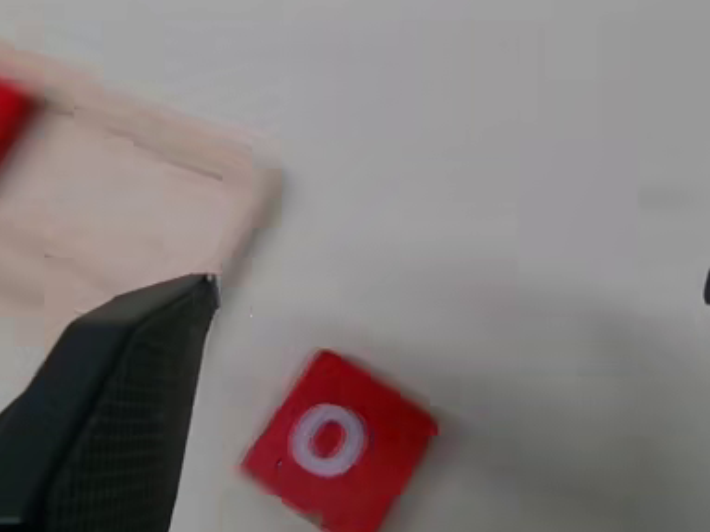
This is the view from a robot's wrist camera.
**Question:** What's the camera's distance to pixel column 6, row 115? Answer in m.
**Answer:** 0.185 m.

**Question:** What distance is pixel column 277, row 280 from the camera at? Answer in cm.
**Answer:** 18.0 cm.

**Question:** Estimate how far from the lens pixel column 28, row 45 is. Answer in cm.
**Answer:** 20.0 cm.

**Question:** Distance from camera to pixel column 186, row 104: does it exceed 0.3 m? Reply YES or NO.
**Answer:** NO.

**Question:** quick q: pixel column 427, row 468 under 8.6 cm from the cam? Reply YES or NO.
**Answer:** NO.

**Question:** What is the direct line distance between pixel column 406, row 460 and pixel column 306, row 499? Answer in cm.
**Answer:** 2.2 cm.

